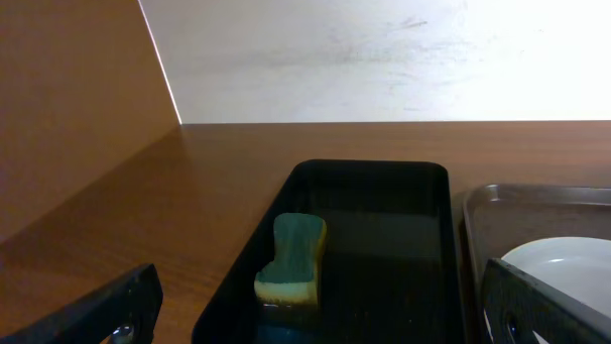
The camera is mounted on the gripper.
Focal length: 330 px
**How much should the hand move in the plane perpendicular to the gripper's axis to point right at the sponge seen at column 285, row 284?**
left: 3.1 cm; down: 14.1 cm

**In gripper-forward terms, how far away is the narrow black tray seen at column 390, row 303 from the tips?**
12.9 cm

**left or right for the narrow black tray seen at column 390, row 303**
right

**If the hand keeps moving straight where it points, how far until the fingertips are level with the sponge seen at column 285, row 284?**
13.1 cm

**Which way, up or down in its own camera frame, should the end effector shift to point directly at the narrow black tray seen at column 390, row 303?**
down

